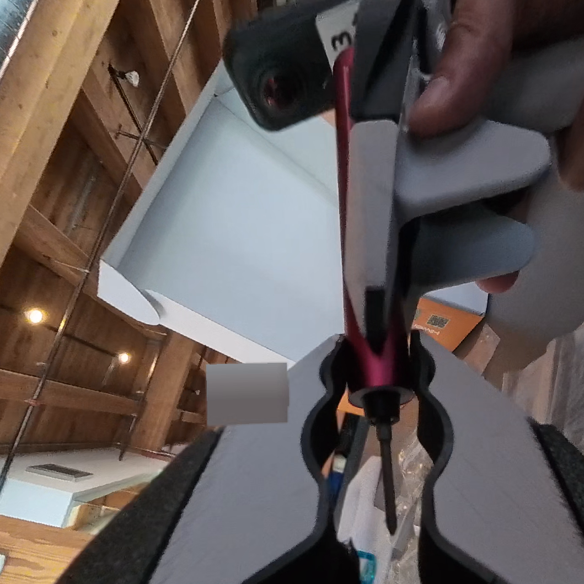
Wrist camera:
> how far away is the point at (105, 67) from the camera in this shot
198.5 inches
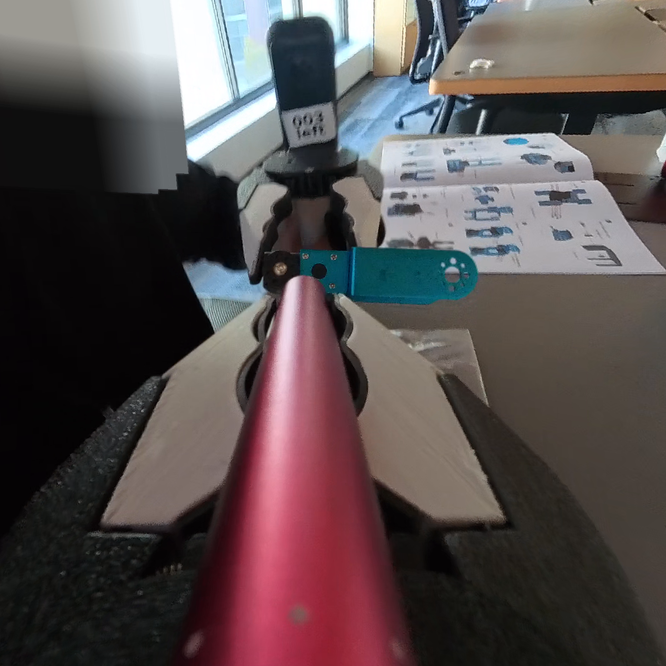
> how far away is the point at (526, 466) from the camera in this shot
2.9 inches
